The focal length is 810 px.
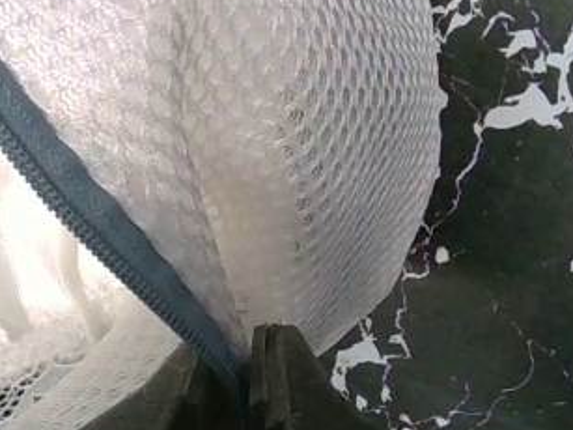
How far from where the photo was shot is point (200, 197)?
117 millimetres

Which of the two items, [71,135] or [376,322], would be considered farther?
[376,322]

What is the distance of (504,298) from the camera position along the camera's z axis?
222 mm

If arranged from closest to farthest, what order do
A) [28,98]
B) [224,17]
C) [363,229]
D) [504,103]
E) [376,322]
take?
1. [28,98]
2. [224,17]
3. [363,229]
4. [504,103]
5. [376,322]

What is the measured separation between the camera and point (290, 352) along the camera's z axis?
12.7cm

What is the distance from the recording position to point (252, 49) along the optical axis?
0.413ft

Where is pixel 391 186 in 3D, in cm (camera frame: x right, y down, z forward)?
(2.0, -0.5, 15.7)

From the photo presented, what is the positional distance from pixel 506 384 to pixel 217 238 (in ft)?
0.44

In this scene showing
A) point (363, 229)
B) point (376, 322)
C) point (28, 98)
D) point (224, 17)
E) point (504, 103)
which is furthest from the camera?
point (376, 322)

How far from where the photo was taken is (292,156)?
0.440 ft

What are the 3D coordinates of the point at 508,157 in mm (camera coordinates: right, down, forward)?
(58, -15, 212)

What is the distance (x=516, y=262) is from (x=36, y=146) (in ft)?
0.50

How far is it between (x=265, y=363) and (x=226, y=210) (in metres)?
0.03

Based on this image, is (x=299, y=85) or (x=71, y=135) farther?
(x=299, y=85)

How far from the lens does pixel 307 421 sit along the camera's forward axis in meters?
0.10

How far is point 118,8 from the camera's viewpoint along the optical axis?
0.361ft

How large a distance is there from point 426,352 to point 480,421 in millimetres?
26

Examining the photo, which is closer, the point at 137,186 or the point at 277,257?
the point at 137,186

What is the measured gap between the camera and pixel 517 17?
7.96 inches

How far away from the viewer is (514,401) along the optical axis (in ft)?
0.75

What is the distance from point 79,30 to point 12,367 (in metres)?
0.11

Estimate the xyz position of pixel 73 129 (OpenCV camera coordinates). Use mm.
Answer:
(-27, -11, 103)

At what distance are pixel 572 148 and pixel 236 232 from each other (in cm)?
11.3
